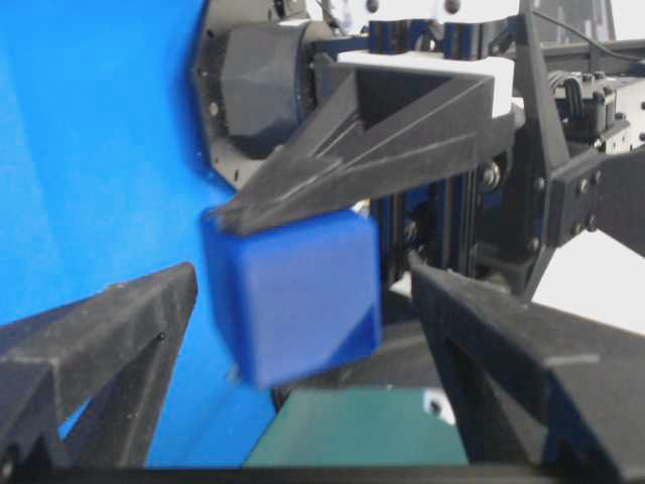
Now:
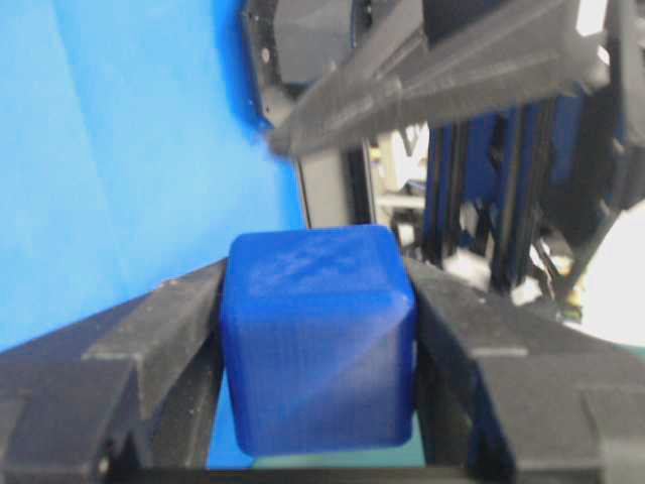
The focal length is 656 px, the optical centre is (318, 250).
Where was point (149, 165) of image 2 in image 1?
[101, 215]
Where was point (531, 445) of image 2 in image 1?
on the gripper
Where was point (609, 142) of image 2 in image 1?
[534, 177]
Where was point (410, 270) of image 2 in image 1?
moved
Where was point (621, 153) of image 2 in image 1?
[545, 187]
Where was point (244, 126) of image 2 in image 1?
[193, 177]
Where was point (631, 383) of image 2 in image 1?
on the gripper
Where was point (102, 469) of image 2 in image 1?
on the gripper
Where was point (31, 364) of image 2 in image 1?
on the gripper
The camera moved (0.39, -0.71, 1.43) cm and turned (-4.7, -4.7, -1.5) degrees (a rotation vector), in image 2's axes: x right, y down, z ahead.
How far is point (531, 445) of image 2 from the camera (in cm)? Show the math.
Same point in image 1: it moves with the camera, so can't triangulate
Estimated depth ≈ 7.8 cm
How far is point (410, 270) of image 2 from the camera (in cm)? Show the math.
Same point in image 1: it moved, so can't triangulate
Estimated depth ≈ 14.2 cm
